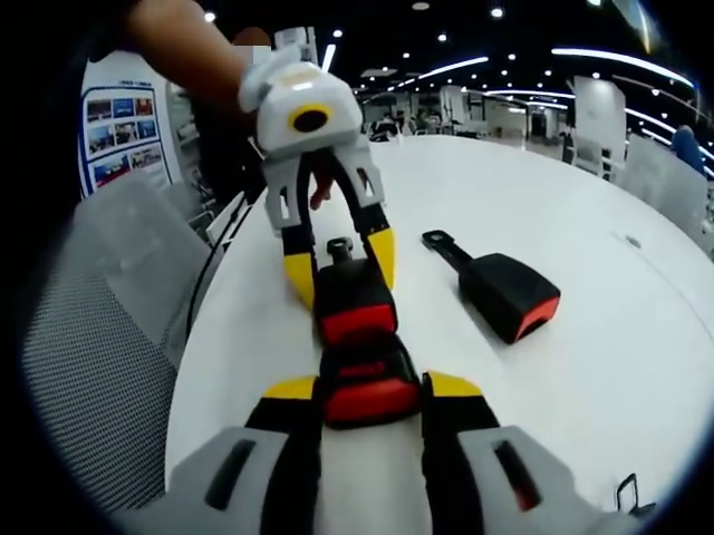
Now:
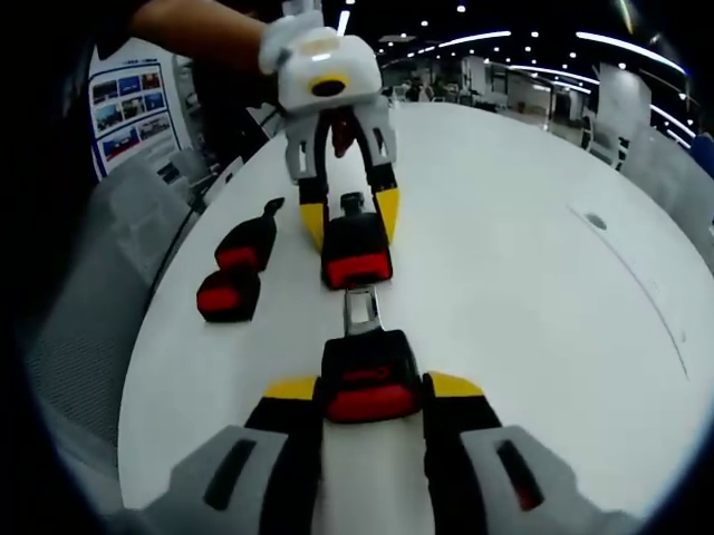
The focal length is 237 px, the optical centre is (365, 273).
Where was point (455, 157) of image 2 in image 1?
[503, 191]
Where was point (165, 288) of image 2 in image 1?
[199, 364]
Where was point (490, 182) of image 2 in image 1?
[549, 216]
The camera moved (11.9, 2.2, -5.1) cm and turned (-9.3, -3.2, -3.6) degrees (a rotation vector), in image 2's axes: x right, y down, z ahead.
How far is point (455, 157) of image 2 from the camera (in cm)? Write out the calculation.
In image 1: (503, 191)
Lens distortion: too large to triangulate
Estimated depth ≈ 37.1 cm
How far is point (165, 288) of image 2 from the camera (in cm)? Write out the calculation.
In image 1: (199, 364)
Lens distortion: too large to triangulate
Estimated depth ≈ 21.6 cm
